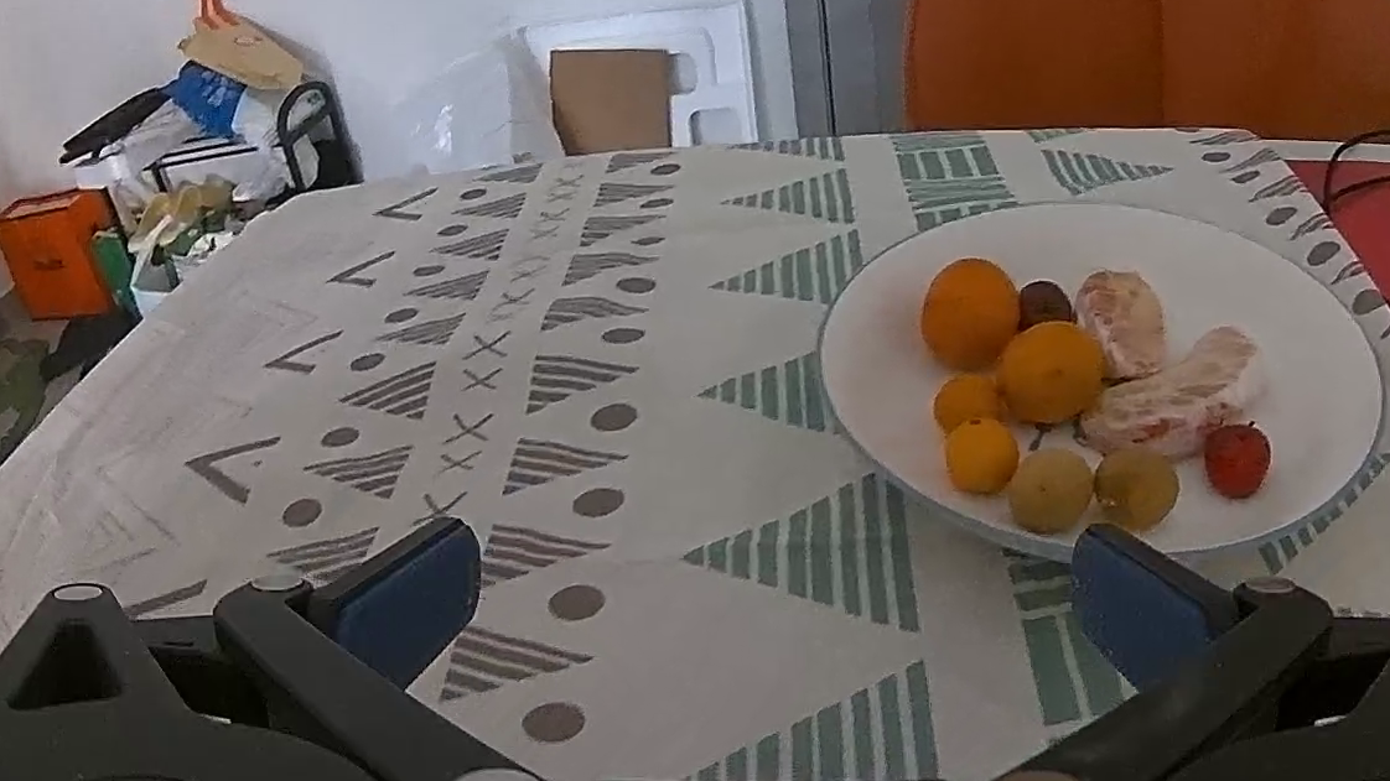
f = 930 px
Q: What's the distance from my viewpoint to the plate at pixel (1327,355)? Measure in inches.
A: 11.9in
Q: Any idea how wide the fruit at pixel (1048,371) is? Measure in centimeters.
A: 4.0cm
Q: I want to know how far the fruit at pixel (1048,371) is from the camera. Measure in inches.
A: 12.4in
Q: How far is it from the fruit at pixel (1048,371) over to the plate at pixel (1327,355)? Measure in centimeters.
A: 11.2cm
